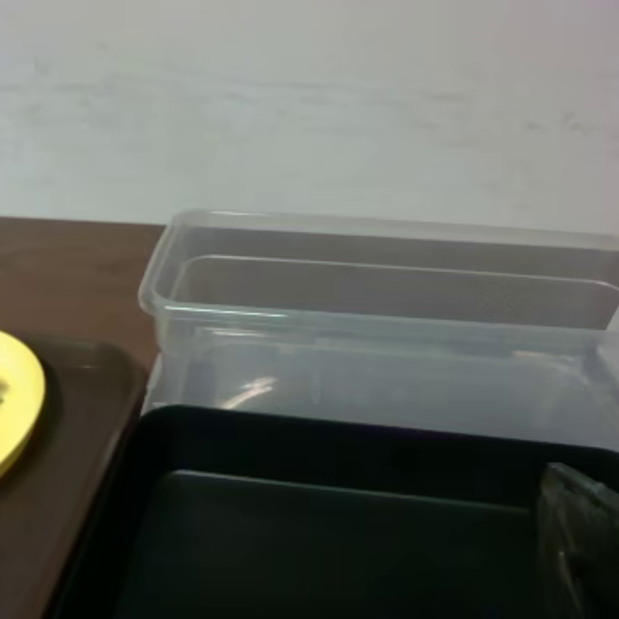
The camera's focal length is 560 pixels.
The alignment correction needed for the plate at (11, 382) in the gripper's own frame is 15 cm to the left and 12 cm down.
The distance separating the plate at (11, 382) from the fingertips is 30 cm.
